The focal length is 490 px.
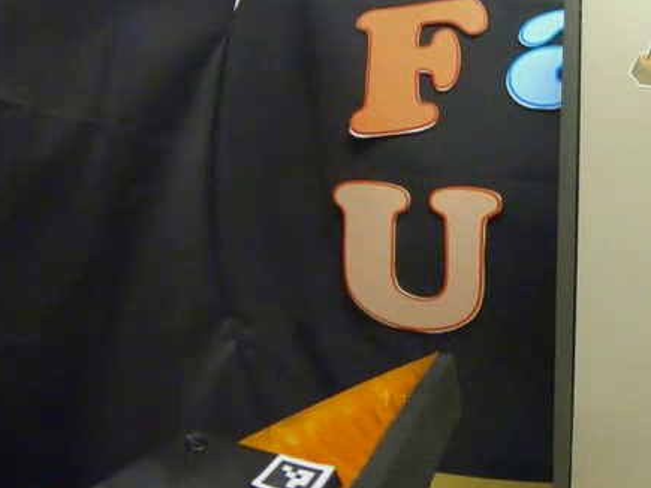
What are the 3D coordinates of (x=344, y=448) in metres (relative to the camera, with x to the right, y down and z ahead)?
(-0.002, 0.055, 0.108)

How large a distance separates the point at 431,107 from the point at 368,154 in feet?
0.544

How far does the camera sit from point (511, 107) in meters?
0.796

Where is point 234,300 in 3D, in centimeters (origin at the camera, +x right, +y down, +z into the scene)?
(-20.7, 14.0, 103.2)

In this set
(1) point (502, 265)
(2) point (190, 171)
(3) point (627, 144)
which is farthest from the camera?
(2) point (190, 171)

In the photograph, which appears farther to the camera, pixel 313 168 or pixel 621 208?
pixel 313 168

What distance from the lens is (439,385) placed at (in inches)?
5.63

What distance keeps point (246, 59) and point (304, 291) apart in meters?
0.575

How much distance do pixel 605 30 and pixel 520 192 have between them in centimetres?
48.2

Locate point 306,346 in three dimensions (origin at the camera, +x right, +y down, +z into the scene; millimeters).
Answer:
(-61, 254, 1062)

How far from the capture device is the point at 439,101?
2.842ft

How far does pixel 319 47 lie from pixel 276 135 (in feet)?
0.779

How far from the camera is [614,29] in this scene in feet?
1.112

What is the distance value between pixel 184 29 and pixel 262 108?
0.263 meters

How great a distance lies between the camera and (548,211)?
776 millimetres

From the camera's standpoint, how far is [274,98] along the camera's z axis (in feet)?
3.301

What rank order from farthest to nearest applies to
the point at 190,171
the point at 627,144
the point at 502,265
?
the point at 190,171 > the point at 502,265 > the point at 627,144

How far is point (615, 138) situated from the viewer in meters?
0.348

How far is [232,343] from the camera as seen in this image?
103.0cm

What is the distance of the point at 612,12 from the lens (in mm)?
338

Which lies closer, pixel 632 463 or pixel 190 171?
pixel 632 463

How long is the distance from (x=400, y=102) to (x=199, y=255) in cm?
54.5
